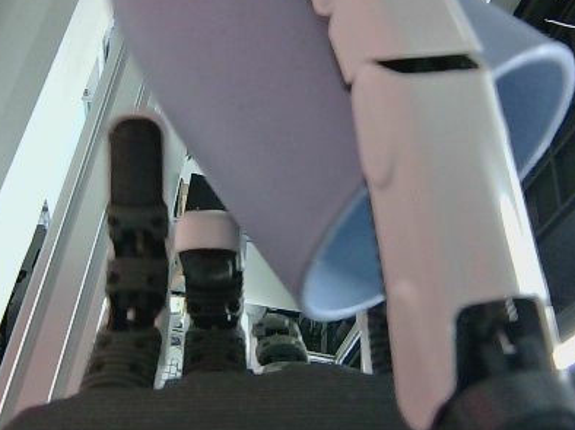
Depth reading at the cup at 250,117?
a: 2204 mm
b: 1029 mm
c: 224 mm
d: 480 mm
=> c
Is the camera closer to pixel 266,60 than to pixel 483,150?
a: No
b: Yes
=> a
What is the true 3D distance from the cup at 250,117 to pixel 393,194?
a: 120 mm
b: 447 mm
c: 232 mm
=> a
What's the distance to pixel 393,194 from the camera position?
a: 112 mm
b: 204 mm
=> a
Can you tell how far pixel 339,376 is from the camera?
a: 35 mm
b: 297 mm
c: 71 mm
d: 145 mm
=> d
Does pixel 453,321 lie beyond 200 mm of the camera?
a: Yes
b: No
=> b
Can you tell how far pixel 282,193 is from the camera?
a: 216 mm
b: 312 mm
c: 450 mm
=> a
